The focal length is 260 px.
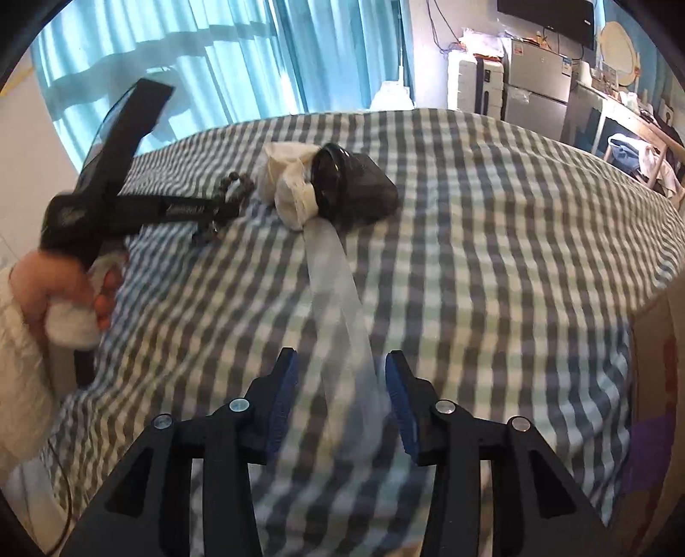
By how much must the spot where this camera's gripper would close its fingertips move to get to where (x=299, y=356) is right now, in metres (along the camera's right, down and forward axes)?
(-0.025, 0.002, 0.013)

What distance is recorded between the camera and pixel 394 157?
23.2cm

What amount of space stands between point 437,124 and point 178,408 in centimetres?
33.1

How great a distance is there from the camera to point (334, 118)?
10.54 inches

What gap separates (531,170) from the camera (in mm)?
173

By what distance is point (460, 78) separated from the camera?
0.937m

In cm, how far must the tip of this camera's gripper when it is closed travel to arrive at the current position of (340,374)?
0.9

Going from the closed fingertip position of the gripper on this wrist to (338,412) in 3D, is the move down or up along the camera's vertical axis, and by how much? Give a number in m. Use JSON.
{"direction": "down", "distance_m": 0.026}

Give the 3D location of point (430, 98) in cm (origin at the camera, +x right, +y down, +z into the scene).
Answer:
(59.5, -127.9, 138.2)

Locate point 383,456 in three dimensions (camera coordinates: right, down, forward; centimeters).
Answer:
(2.0, 8.3, 10.9)

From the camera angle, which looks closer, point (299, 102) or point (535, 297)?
point (535, 297)

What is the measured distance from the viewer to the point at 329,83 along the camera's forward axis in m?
1.522

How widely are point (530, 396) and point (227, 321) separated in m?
0.194

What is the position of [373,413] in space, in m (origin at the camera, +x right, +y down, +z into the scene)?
(0.015, 0.062, 0.120)

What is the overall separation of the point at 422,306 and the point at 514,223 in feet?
0.353

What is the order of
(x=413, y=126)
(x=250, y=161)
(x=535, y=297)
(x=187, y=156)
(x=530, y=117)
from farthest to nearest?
(x=530, y=117) > (x=187, y=156) > (x=250, y=161) > (x=413, y=126) > (x=535, y=297)

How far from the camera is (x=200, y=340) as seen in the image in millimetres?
161

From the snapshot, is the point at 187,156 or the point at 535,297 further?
the point at 187,156

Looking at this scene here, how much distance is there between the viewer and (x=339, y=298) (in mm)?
158

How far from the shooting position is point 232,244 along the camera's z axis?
0.683 feet

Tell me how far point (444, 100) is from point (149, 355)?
1965mm

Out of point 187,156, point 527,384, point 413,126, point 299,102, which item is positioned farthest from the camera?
point 299,102

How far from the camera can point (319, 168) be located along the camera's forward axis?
175 millimetres

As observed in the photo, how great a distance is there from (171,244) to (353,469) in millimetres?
256

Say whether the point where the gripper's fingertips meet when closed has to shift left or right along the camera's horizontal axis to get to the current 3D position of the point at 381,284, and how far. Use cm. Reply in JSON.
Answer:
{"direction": "right", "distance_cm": 2.2}

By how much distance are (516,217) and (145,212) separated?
0.248 meters

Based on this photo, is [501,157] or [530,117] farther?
[530,117]
